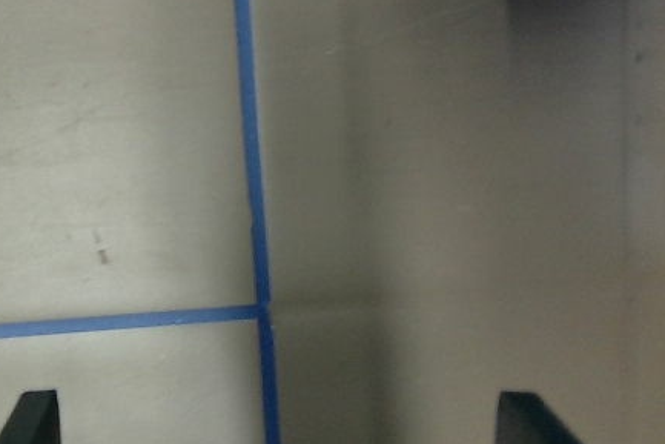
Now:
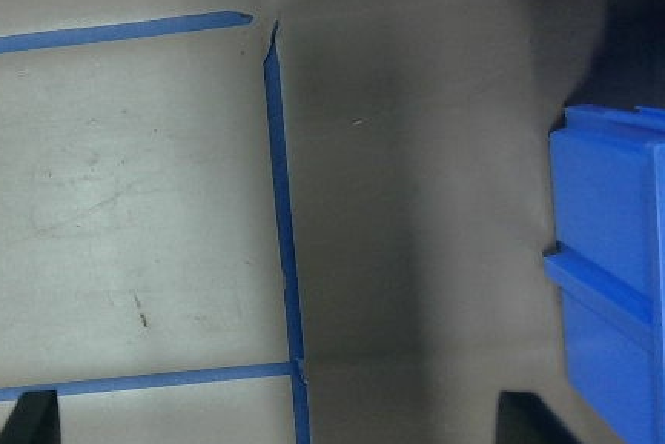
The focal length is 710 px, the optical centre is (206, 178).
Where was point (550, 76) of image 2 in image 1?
[523, 10]
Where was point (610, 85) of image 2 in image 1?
[583, 21]
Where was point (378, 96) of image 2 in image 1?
[350, 24]
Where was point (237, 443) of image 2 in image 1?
[196, 392]
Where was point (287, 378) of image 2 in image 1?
[253, 323]
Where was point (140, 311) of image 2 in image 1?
[99, 246]
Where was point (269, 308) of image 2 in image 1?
[234, 246]
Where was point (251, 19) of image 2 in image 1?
out of view
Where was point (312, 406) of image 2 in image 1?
[276, 353]
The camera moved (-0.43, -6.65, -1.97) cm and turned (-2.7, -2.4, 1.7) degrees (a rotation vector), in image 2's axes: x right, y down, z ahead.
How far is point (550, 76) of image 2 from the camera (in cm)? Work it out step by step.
Same point in image 1: (523, 10)
Lens distortion: small
With the camera's turn undone = (523, 10) rotated by (2.7, 2.4, -1.7) degrees = (558, -40)
Parallax in y = -40 − 76 = -116 px
Pixels from centre = -40 − 178 = -218 px
Depth = (focal length × move down − pixels from centre × move ahead) / parallax = (710 × (-6.65) − (-218) × (-1.97)) / (-116) = (-4721.5 − 429.46) / (-116) = -5150.96 / (-116) = 44.4 cm
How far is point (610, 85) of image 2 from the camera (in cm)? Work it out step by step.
Same point in image 1: (583, 21)
Lens distortion: small
With the camera's turn undone = (583, 21) rotated by (2.7, 2.4, -1.7) degrees = (621, -31)
Parallax in y = -31 − 85 = -116 px
Pixels from centre = -31 − 178 = -209 px
Depth = (focal length × move down − pixels from centre × move ahead) / parallax = (710 × (-6.65) − (-209) × (-1.97)) / (-116) = (-4721.5 − 411.73) / (-116) = -5133.23 / (-116) = 44.3 cm
